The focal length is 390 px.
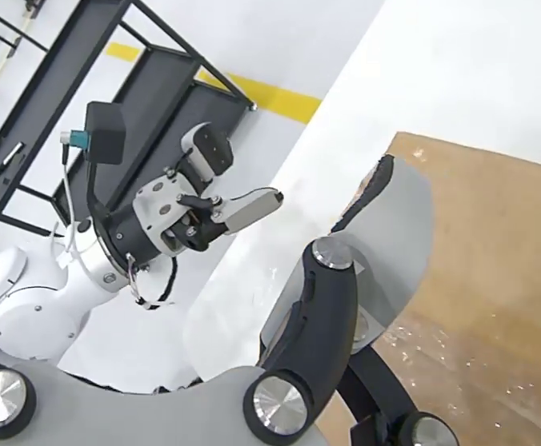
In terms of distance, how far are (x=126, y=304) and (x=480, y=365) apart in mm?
1599

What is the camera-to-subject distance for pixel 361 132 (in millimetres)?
486

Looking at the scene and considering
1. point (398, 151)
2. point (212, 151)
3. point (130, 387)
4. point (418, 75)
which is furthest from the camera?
point (130, 387)

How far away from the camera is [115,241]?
324 millimetres

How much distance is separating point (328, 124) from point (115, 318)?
145.7 cm

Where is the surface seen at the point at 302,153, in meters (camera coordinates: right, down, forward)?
(0.036, -0.085, 0.517)

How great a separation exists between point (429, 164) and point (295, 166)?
253 millimetres

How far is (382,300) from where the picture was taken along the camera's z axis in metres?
0.09

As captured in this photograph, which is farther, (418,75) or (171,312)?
(171,312)

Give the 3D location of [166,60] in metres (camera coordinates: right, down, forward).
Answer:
(-0.413, -0.640, 1.441)

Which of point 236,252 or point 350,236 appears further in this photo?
point 236,252

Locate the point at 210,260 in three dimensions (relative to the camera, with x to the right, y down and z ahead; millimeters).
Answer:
(-234, 147, 1458)

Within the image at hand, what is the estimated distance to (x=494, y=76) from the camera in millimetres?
429

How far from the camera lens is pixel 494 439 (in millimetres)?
232

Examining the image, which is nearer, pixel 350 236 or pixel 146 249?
pixel 350 236

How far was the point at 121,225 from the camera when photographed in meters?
0.33

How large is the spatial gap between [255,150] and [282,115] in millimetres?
164

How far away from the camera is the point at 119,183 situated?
54.63 inches

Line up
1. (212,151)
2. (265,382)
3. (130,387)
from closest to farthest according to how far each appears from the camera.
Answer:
(265,382)
(212,151)
(130,387)

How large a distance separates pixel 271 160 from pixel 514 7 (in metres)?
1.02

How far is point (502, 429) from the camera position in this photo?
0.760ft

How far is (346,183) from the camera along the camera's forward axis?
0.48m

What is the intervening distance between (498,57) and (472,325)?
31.5cm
